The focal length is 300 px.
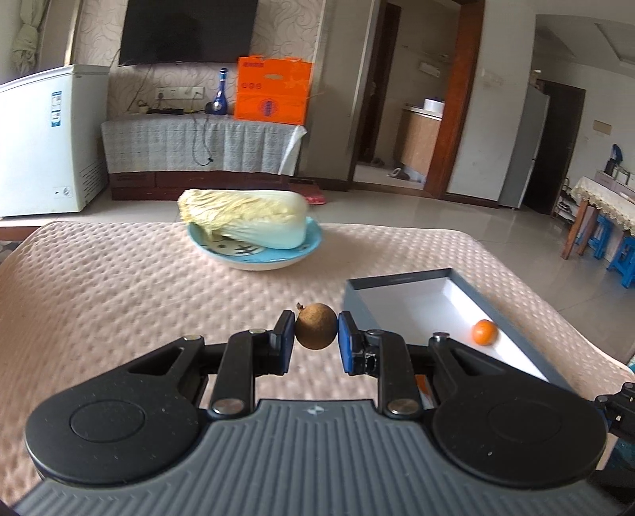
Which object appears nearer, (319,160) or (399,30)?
(319,160)

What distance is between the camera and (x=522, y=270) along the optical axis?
1711mm

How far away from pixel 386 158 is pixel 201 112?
2496 mm

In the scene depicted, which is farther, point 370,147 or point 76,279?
point 370,147

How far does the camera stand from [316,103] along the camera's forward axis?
191.6 cm

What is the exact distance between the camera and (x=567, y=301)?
1429 millimetres

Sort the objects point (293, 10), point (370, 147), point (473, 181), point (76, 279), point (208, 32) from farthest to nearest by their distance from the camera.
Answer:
point (370, 147) → point (473, 181) → point (293, 10) → point (208, 32) → point (76, 279)

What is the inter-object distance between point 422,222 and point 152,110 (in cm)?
208.9

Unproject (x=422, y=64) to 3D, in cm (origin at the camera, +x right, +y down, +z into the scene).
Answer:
(131.0, -229.0, 300.7)

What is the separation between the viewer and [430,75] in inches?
121.58

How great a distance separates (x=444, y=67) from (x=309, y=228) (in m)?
3.850

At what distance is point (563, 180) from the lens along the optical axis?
2.982 metres

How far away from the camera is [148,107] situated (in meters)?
1.644

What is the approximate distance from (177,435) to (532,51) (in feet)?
12.379

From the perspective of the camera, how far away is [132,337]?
9.98 inches

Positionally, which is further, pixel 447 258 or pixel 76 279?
pixel 447 258

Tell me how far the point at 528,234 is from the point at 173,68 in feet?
11.023

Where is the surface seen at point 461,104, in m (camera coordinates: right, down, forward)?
(1.279, -1.277, 2.175)

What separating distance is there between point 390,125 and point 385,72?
2.215 feet

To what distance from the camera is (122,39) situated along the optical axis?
1.272 m

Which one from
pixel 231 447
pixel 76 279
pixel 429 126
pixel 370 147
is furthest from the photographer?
pixel 370 147

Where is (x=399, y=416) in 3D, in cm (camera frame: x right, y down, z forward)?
(1.8, 3.8, 5.7)

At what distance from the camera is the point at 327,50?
1.738 m
